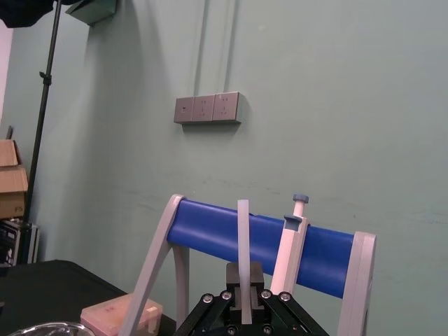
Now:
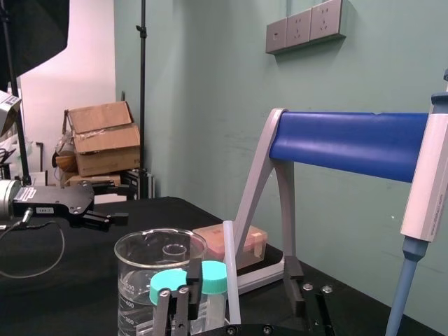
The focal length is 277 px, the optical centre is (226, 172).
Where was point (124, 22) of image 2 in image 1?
[24, 55]
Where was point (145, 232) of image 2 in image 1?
[26, 329]
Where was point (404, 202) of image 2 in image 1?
hidden
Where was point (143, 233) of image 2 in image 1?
[23, 331]
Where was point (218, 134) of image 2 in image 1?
[121, 189]
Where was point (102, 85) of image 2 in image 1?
out of view
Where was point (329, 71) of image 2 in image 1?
[227, 148]
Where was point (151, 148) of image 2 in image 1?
[40, 194]
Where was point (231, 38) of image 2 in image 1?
[142, 101]
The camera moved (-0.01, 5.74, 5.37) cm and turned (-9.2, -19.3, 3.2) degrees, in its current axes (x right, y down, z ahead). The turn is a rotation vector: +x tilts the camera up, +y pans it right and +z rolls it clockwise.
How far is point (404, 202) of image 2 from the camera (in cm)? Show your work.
Match in image 1: hidden, so can't triangulate
Depth: about 61.7 cm
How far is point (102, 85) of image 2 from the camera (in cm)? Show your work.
Match in image 1: out of view, so can't triangulate
Depth: about 255.0 cm
